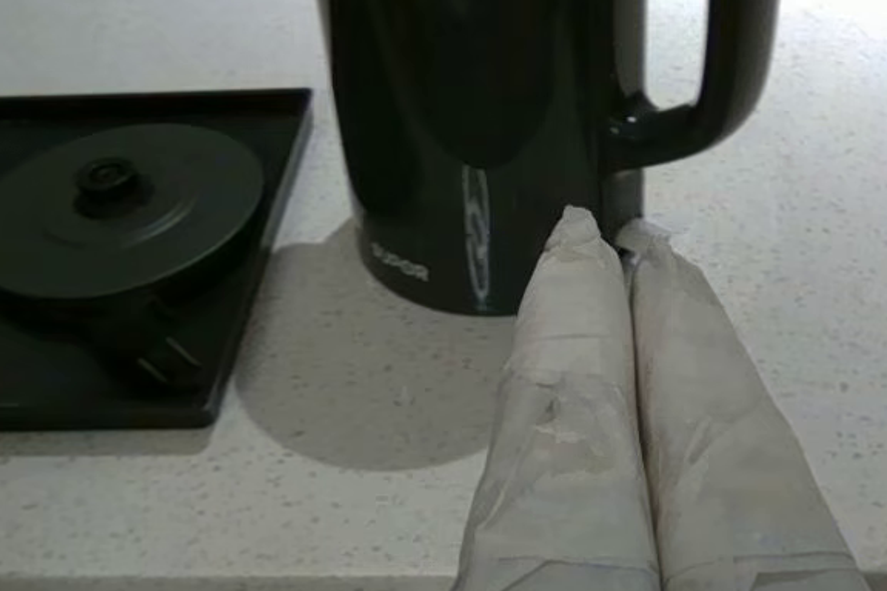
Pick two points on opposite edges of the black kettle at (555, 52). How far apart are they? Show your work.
Physical size ≈ 16.2 cm
Opposite edges: (330, 52), (770, 52)
Size in the image = 770 - 330 = 440 px
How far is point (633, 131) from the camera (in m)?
0.382
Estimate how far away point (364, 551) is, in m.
0.349
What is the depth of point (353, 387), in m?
0.402
